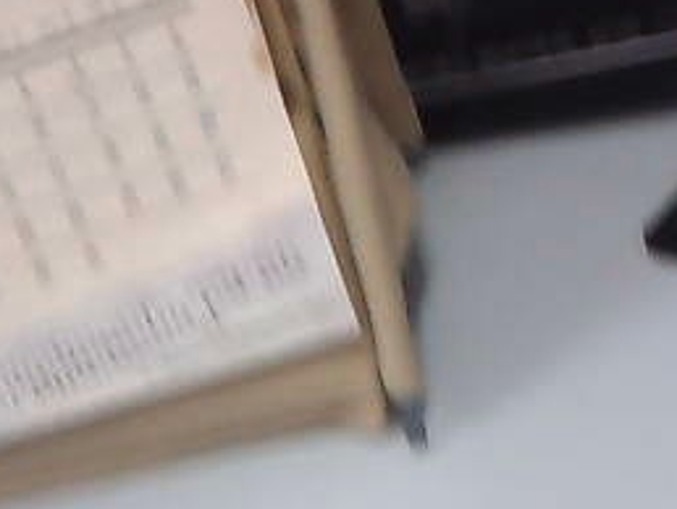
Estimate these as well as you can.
1. Checking: how far is pixel (x=153, y=48) from my camera right now, in m?
roughly 0.28 m
2. How much more distant than pixel (x=447, y=481) is pixel (x=654, y=245), in m?
roughly 0.05 m
3. Pixel (x=628, y=77) is how far from the camera, in m?
roughly 0.38 m
4. What's the depth of pixel (x=644, y=405) in this frame, in m?
roughly 0.29 m
5. what depth is pixel (x=599, y=64) at
Use m.
roughly 0.38 m
